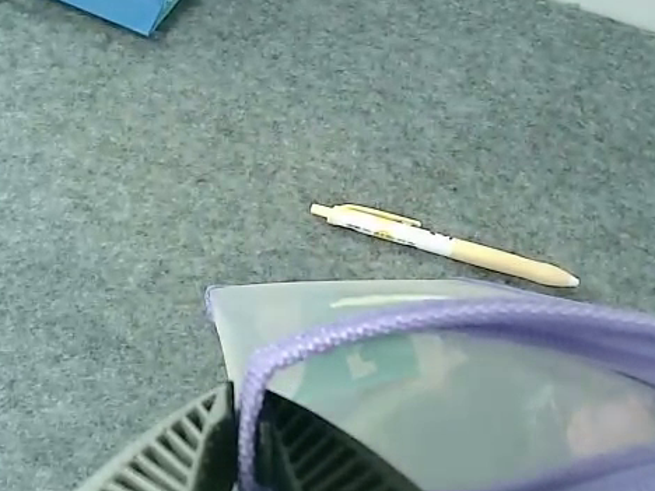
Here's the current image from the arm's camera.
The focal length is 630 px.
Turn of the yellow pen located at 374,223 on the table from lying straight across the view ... 14°
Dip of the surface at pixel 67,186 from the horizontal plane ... 0°
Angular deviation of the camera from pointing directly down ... 30°
